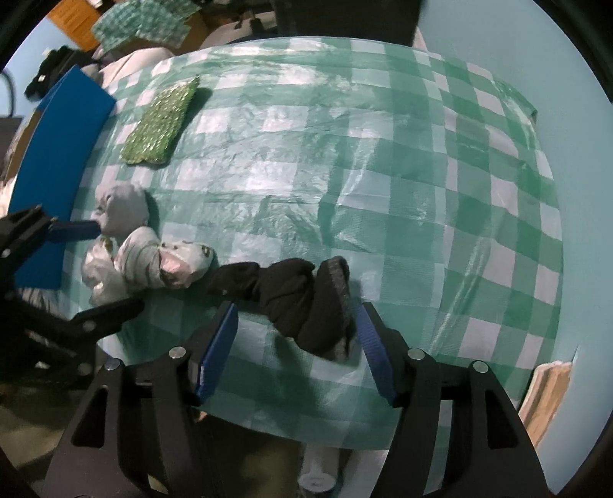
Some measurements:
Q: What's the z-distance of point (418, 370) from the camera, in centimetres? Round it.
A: Estimated at 6 cm.
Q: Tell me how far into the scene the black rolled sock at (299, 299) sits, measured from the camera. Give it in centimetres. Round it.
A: 12 cm, roughly.
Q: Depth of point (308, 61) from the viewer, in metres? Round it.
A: Looks like 0.18 m.
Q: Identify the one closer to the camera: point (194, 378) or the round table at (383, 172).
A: Point (194, 378) is closest.
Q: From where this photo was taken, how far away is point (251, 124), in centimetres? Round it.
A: Roughly 18 cm.
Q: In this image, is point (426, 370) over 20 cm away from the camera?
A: no
